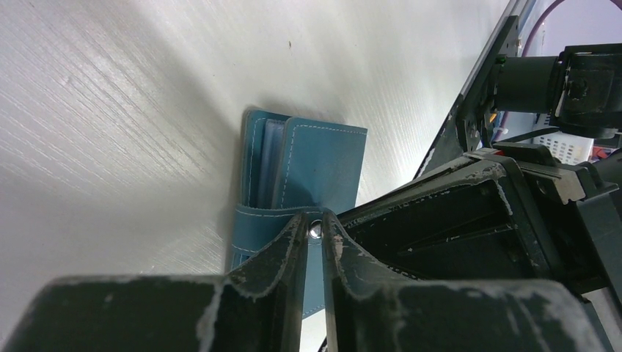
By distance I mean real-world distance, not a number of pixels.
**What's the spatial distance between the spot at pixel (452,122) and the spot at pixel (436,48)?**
9.0 cm or so.

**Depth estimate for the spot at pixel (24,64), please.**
8.2 cm, roughly.

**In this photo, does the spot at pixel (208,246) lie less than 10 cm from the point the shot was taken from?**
no

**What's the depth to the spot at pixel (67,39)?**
It's about 8.8 cm away.

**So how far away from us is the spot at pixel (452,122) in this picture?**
Its depth is about 32.7 cm.

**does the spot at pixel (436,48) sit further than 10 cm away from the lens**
yes

